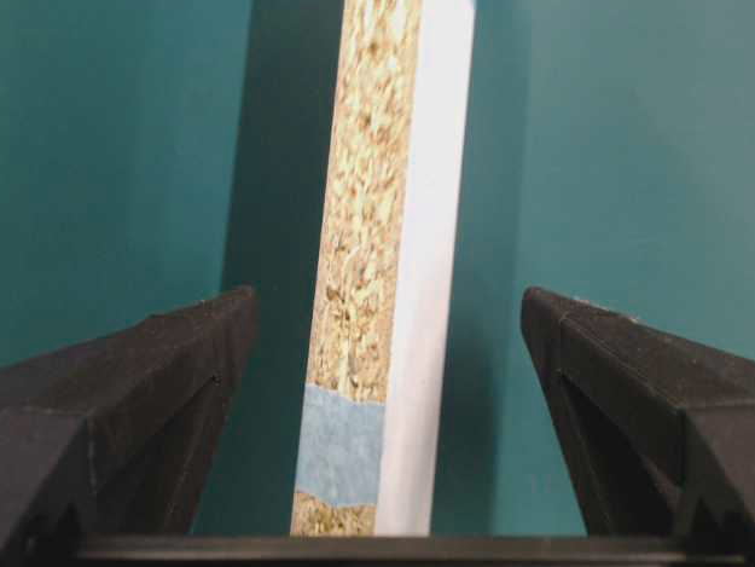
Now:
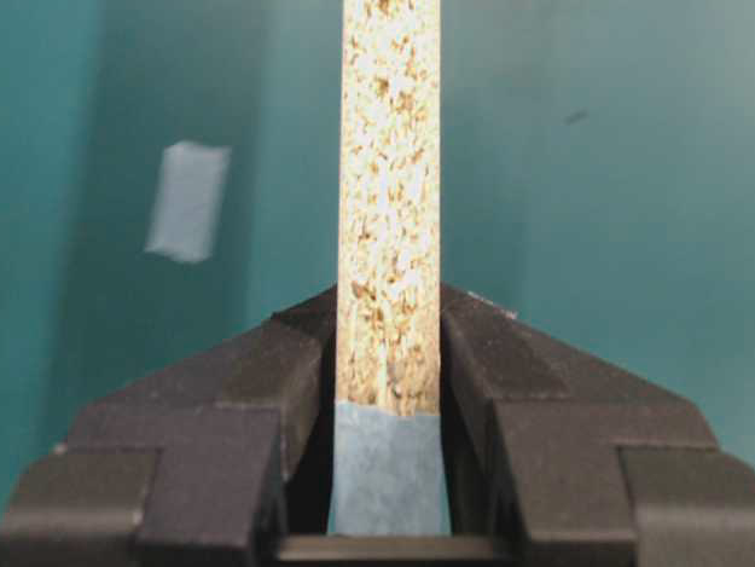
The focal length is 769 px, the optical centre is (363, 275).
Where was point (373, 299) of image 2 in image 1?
moved
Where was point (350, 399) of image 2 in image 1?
moved
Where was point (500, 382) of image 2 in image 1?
on the gripper
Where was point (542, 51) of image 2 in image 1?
out of view
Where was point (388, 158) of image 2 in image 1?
moved
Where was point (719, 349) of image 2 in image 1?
out of view
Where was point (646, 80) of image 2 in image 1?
out of view
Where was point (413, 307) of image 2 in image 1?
moved
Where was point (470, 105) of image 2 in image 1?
out of view
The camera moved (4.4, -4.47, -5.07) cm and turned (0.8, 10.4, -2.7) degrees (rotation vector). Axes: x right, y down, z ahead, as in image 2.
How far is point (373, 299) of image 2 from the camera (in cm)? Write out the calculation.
In image 1: it moved, so can't triangulate
Estimated depth: about 12.0 cm
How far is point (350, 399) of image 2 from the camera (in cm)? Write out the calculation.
In image 1: it moved, so can't triangulate
Estimated depth: about 11.8 cm
